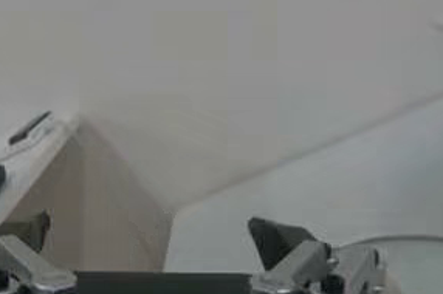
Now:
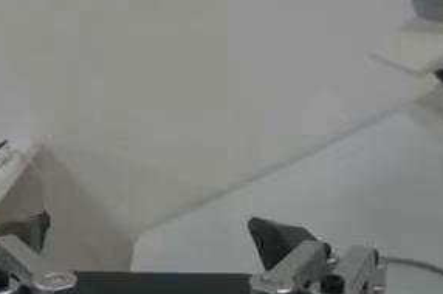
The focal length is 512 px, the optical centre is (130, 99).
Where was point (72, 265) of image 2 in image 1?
[110, 237]
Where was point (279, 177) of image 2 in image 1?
[324, 156]
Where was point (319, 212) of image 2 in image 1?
[366, 193]
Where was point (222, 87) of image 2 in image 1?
[268, 63]
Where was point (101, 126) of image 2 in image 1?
[144, 99]
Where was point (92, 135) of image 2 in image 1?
[134, 108]
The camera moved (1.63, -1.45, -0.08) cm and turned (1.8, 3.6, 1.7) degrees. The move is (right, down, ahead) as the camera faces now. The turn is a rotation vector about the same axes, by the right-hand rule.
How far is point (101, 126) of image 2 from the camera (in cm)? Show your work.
In image 1: (144, 99)
Lens distortion: small
Without the rotation = (144, 99) rotated by (-1.8, -3.6, -1.7) degrees = (112, 115)
Disparity in x = 112 - 101 = 11 px
Pixels from centre = 112 - 130 = -18 px
Depth = (focal length * move right - pixels from centre * move ahead) / disparity = (512 * 1.63 - (-18) * (-0.08)) / 11 = (834.56 - 1.44) / 11 = 833.12 / 11 = 75.7 cm
